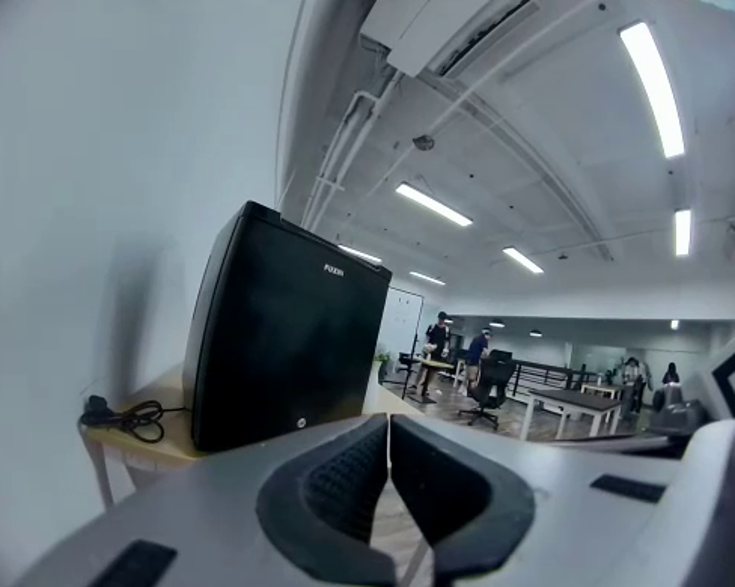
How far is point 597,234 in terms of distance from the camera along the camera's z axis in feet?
9.388

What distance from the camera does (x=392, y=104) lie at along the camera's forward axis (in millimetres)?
2308

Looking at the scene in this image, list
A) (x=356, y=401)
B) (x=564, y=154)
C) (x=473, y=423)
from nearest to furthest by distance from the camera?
(x=356, y=401) → (x=564, y=154) → (x=473, y=423)

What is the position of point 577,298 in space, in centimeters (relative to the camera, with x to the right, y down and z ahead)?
(463.9, 7.5, 386.1)

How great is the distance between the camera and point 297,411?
1.496 feet

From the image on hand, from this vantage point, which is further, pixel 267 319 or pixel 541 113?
pixel 541 113

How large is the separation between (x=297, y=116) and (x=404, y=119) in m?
1.436

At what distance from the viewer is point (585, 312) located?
12.184 ft

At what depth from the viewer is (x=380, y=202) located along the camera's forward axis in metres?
4.615

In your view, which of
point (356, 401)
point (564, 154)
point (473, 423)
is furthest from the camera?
point (473, 423)

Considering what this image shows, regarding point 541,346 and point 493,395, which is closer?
point 493,395

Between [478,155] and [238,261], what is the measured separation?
345.4cm

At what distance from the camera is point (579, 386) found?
151.89 inches

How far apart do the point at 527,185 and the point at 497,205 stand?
2.456 feet

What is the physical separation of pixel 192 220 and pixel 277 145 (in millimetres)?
1135

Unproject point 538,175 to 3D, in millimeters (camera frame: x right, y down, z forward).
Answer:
(2223, -1609, 2355)

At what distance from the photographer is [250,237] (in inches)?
15.02

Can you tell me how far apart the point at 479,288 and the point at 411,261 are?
193.2 cm

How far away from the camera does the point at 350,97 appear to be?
7.510 feet

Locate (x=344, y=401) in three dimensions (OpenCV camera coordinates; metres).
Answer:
(-0.063, 0.277, 0.551)

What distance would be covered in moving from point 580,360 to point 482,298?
2.879 metres

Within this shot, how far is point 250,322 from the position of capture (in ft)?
1.279

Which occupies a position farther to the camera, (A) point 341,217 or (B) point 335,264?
(A) point 341,217
